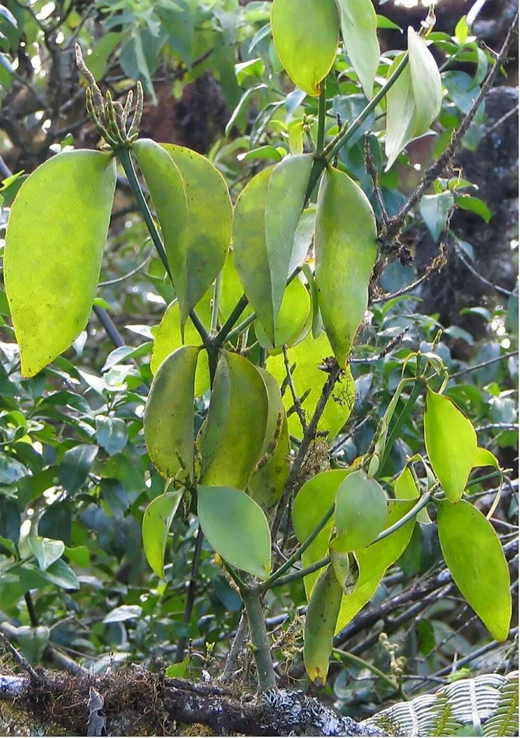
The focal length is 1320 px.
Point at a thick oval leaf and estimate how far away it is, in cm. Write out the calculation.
Location: (343, 257)
Edges: (342, 172), (342, 365)
Apparent size = 365 - 172 = 193 px
Physical size ≈ 8.5 cm
Distance from the camera = focal length × physical size / apparent size = 1320 × 8.5 / 193 = 58.1 cm
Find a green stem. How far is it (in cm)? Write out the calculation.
Location: (152, 225)
Edges: (118, 149), (205, 344)
Apparent size = √((205 - 118)² + (344 - 149)²) = 214 px
Physical size ≈ 9.3 cm
Distance from the camera = focal length × physical size / apparent size = 1320 × 9.3 / 214 = 57.4 cm
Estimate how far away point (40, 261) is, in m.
0.579
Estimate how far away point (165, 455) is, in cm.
60.4
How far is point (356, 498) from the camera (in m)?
0.584
